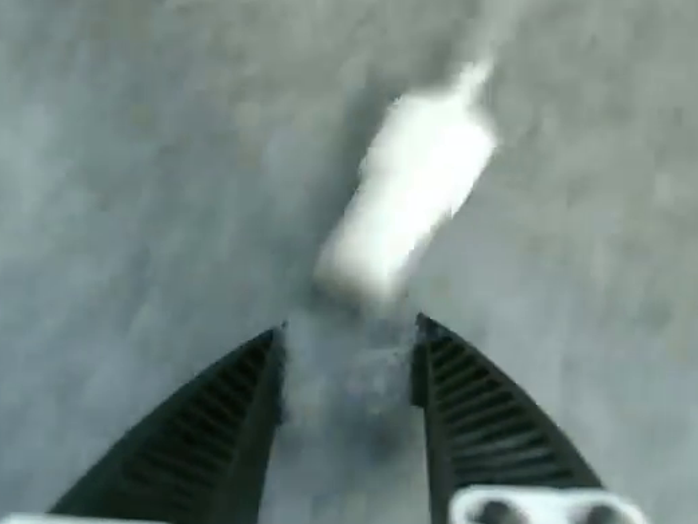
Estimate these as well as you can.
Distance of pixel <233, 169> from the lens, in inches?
around 4.5in
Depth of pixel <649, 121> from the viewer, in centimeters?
around 12.1cm
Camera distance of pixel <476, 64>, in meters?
around 0.122m
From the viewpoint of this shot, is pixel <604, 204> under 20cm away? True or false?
true
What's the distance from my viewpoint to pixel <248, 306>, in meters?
around 0.108m
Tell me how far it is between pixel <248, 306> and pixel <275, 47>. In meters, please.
around 0.052m
